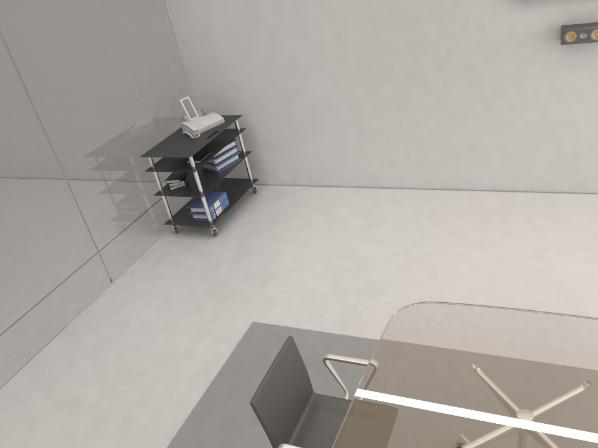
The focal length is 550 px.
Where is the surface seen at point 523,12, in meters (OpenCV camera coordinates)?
(1.70, -1.60, 4.17)

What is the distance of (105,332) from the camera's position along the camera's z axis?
4282mm

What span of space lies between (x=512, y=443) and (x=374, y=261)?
97.1 inches

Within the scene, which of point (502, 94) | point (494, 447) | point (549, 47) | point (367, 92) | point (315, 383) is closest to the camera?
point (494, 447)

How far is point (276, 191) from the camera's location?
5.86 meters

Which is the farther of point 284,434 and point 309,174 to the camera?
point 309,174

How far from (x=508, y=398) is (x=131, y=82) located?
13.6 feet

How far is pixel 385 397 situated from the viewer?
7.61 ft

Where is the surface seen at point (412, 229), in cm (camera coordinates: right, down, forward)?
(98, 5, 474)

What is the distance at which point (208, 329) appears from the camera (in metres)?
4.08

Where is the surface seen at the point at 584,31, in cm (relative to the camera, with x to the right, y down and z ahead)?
(207, -139, 398)

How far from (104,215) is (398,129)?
273cm

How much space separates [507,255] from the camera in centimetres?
417

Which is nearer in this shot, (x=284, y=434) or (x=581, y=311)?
(x=284, y=434)

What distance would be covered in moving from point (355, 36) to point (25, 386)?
3.79 m

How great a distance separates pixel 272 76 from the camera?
17.4ft

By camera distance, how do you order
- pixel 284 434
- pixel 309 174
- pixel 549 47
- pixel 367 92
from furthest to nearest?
1. pixel 309 174
2. pixel 367 92
3. pixel 549 47
4. pixel 284 434

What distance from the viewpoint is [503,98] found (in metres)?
4.56

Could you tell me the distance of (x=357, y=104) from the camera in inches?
201

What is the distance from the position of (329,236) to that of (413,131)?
124 centimetres

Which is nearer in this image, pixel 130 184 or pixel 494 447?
pixel 494 447

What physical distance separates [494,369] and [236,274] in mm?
2678

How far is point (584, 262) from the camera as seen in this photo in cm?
394
